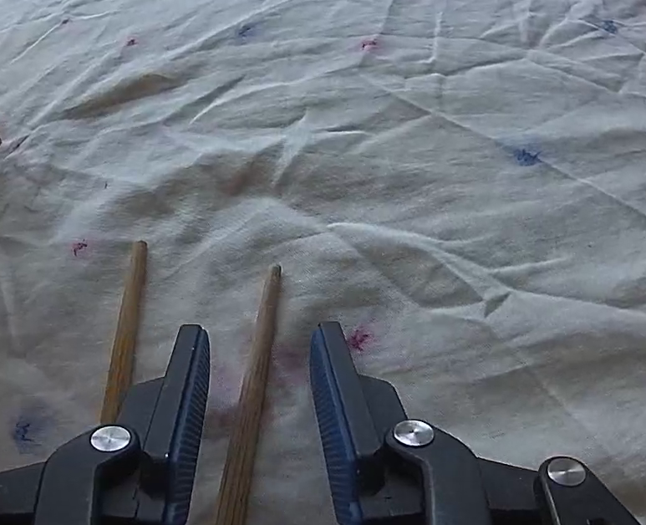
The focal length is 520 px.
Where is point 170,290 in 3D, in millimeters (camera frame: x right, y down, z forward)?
(-43, 8, 142)

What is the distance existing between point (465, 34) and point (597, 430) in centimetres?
15.9

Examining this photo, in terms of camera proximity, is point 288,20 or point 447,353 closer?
point 447,353

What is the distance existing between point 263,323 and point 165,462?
64 mm

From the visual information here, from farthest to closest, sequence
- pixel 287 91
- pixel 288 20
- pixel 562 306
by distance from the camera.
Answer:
pixel 288 20 > pixel 287 91 > pixel 562 306

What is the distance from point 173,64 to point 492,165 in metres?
0.138

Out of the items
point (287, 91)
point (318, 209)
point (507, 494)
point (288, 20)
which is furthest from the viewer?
point (288, 20)

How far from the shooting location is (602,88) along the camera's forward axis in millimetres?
169

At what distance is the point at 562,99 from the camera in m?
0.167

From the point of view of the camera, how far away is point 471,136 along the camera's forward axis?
16.2 cm

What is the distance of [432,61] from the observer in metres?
0.185

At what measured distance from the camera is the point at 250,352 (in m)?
0.130

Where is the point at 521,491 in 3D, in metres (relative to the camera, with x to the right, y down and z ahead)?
(0.032, 0.036, 0.071)

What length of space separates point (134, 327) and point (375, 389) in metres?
0.075

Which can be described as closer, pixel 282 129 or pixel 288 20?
pixel 282 129

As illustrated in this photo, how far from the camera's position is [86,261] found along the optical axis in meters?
0.151

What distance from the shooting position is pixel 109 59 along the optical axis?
0.212 m

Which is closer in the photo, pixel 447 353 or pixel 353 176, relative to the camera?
pixel 447 353

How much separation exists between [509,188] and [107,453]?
130mm

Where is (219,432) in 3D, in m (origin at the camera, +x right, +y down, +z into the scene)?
(-0.024, 0.042, 0.120)

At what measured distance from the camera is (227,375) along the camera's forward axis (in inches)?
5.02

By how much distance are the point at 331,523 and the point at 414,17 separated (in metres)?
0.193

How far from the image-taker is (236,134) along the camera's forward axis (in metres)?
0.174
